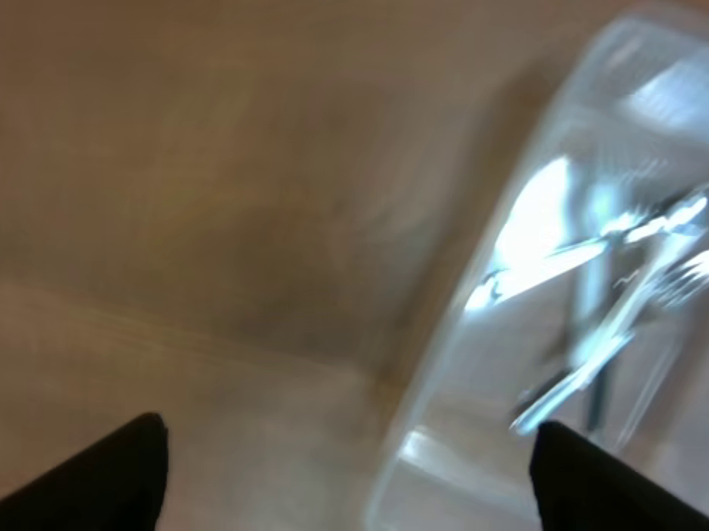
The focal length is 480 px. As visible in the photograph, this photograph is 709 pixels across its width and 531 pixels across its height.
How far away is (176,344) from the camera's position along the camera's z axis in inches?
14.52

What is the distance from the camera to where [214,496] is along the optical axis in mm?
375

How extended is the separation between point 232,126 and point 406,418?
0.256 m

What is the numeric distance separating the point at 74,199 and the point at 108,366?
0.132 metres

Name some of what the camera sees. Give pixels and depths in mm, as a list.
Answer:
- forks [647,280]: 348 mm

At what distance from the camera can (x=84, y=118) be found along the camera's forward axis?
362mm

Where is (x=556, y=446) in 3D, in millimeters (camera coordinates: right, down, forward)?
(37, 34, 89)

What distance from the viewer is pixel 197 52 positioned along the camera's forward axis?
1.162 ft

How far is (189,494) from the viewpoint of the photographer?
14.82 inches

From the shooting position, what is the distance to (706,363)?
35.0 centimetres

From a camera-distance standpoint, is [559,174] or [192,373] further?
[192,373]

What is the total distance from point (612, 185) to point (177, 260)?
32.5 cm

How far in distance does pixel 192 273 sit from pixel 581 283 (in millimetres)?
290

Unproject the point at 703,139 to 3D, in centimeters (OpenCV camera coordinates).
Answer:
(24.7, -9.0, 33.7)

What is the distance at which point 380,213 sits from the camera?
355mm

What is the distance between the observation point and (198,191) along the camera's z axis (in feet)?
1.183
